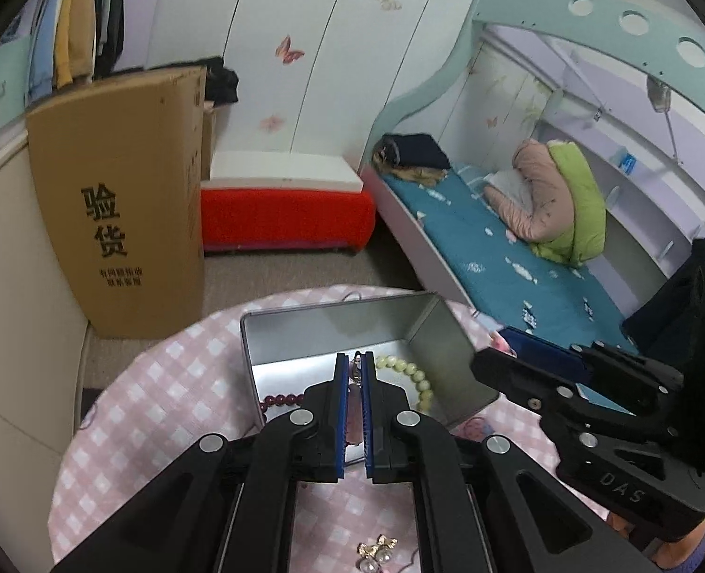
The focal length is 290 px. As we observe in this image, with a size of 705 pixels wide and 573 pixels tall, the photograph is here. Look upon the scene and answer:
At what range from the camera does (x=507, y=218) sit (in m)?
1.277

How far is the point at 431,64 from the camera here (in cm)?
109.6

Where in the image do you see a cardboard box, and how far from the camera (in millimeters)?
(116, 204), 503 millimeters

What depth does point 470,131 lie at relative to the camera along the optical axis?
1.453 metres

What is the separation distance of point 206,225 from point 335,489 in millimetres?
1102

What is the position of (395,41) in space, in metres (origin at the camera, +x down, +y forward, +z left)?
(-1.132, 0.977, -0.193)

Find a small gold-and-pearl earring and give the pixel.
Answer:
(377,550)

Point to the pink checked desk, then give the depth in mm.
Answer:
[135,420], 144 mm

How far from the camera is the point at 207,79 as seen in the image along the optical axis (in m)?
0.693

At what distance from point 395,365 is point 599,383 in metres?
0.160

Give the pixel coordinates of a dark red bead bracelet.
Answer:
[283,401]

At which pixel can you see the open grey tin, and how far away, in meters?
[342,322], 0.196 meters

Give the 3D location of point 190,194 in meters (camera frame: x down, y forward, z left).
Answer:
(-0.248, 0.668, 0.435)

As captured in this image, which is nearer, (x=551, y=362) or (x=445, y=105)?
(x=551, y=362)

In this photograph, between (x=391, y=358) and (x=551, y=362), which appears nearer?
(x=551, y=362)

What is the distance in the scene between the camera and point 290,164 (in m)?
1.179

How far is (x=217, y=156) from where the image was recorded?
43.10 inches

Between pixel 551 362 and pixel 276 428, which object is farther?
pixel 551 362

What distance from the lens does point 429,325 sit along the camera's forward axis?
0.224 m

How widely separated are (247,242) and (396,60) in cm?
109.6

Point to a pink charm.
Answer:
(354, 413)

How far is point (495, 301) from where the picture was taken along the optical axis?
2.720ft

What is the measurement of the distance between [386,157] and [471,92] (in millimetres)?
689
